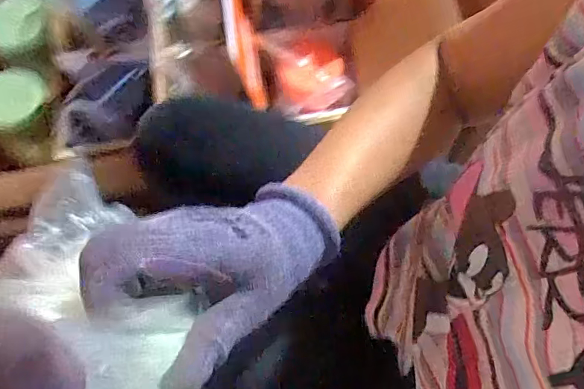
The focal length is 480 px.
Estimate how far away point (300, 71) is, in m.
0.676
